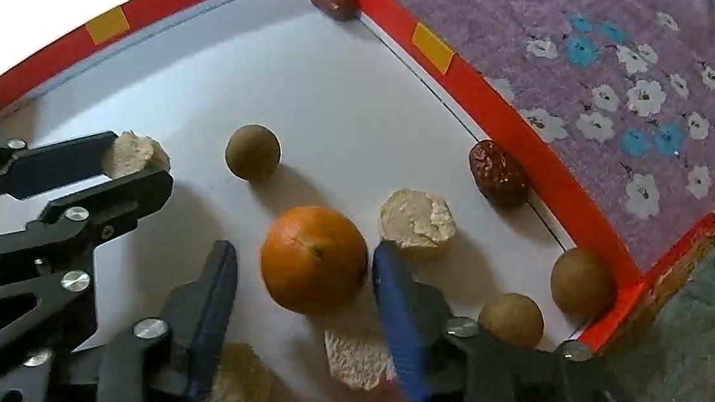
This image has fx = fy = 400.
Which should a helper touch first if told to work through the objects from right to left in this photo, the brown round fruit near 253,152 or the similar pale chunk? the similar pale chunk
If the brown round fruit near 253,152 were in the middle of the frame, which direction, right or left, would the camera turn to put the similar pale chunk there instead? right
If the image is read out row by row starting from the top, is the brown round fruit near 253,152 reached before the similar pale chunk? yes
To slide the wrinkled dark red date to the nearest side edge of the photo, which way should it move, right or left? right
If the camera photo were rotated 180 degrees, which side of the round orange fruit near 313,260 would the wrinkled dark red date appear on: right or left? left
